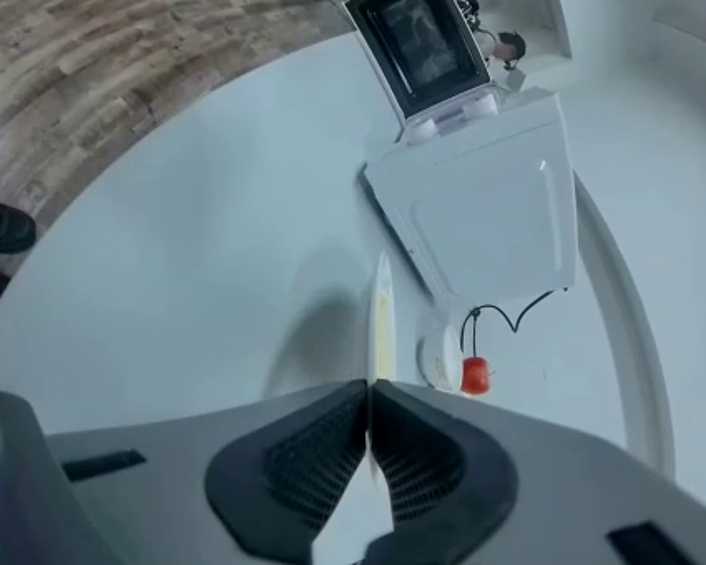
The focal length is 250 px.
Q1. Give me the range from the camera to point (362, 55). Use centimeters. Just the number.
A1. 48.5

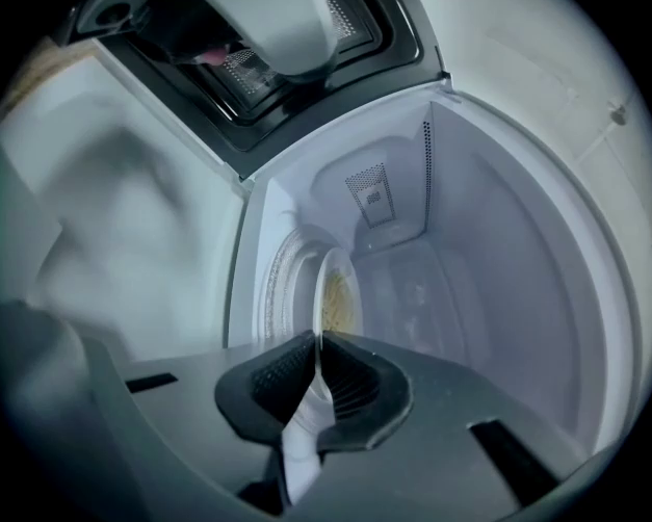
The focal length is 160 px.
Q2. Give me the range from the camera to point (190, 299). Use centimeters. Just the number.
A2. 10.2

